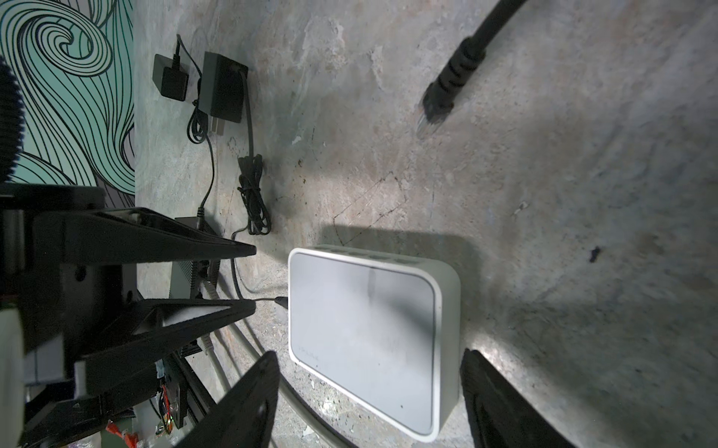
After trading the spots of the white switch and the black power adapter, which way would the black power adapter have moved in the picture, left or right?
Right.

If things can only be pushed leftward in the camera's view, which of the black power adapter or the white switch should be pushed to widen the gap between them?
The black power adapter.

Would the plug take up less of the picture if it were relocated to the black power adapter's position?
Yes.

